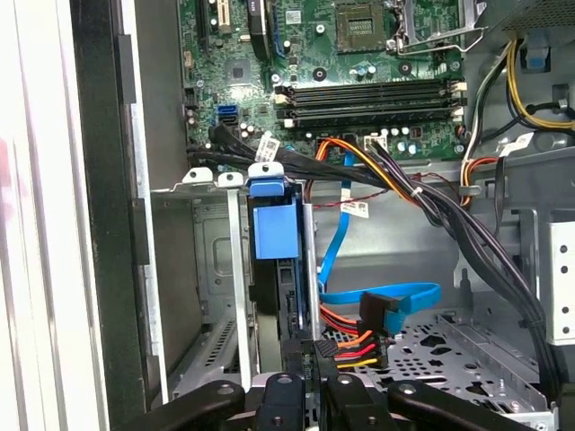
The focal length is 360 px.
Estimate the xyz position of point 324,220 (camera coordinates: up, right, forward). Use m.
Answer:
(-0.001, 0.037, 0.335)

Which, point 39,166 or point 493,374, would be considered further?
point 39,166

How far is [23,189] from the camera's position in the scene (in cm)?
34.3

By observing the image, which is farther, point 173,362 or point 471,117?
point 471,117

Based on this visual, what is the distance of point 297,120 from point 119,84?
16.0 centimetres

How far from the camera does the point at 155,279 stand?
6.71 inches

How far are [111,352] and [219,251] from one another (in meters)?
0.174

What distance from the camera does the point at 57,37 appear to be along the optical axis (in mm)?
160

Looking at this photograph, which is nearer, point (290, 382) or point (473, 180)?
point (290, 382)

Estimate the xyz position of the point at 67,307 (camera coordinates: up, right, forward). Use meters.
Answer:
(-0.086, -0.214, 0.347)

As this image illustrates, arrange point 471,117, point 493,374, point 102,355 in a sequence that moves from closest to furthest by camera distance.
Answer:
point 102,355, point 493,374, point 471,117

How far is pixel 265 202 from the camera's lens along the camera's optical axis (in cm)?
18.1

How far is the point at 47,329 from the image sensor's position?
0.347m

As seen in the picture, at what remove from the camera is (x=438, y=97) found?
0.998 feet

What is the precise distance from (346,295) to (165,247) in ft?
0.410

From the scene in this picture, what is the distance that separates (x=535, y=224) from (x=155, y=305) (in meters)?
0.235

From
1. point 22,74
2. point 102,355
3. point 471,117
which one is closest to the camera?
point 102,355

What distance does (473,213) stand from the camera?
284mm

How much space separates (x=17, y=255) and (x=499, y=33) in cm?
47.6

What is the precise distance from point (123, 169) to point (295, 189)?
0.083m

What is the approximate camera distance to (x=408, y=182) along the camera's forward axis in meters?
0.259

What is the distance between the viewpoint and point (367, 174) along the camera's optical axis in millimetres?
266

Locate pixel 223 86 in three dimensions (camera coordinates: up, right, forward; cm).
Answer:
(11.7, -5.5, 31.4)
